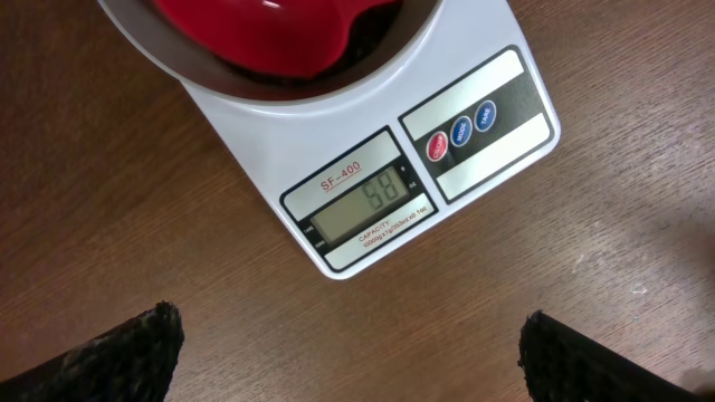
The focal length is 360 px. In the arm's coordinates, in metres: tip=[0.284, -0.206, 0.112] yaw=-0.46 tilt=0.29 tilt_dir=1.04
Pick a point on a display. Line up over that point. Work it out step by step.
Display: pixel (369, 201)
Where the gripper would land: (352, 231)
Offset right in the image: about 0.009 m
Offset up in the image: about 0.017 m
Image right, in the arm's axes = (cos(yaw), sin(yaw)) = (cos(-0.46), sin(-0.46)) = (0.896, -0.444)
Image up, in the arm's axes = (-sin(yaw), cos(yaw)) = (0.444, 0.896)
Move = offset right * image right + offset up * image up = 0.009 * (0.896, -0.444) + 0.017 * (0.444, 0.896) = (0.016, 0.011) m
Goal = tip + move = (0.284, -0.206) + (0.016, 0.011) = (0.300, -0.195) m
Distance to move = sqrt(0.016^2 + 0.011^2) = 0.019 m
Lined up to begin with (within 0.02 m)? 0.019 < 0.02, so yes
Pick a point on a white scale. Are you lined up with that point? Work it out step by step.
White scale: pixel (371, 156)
Where the gripper would land: (352, 231)
Offset right in the image: about 0.010 m
Offset up in the image: about 0.041 m
Image right, in the arm's axes = (cos(yaw), sin(yaw)) = (cos(-0.46), sin(-0.46)) = (0.896, -0.444)
Image up, in the arm's axes = (-sin(yaw), cos(yaw)) = (0.444, 0.896)
Move = offset right * image right + offset up * image up = 0.010 * (0.896, -0.444) + 0.041 * (0.444, 0.896) = (0.027, 0.032) m
Goal = tip + move = (0.284, -0.206) + (0.027, 0.032) = (0.311, -0.174) m
Distance to move = sqrt(0.027^2 + 0.032^2) = 0.042 m
Lined up (within 0.02 m)? 0.042 >= 0.02, so no
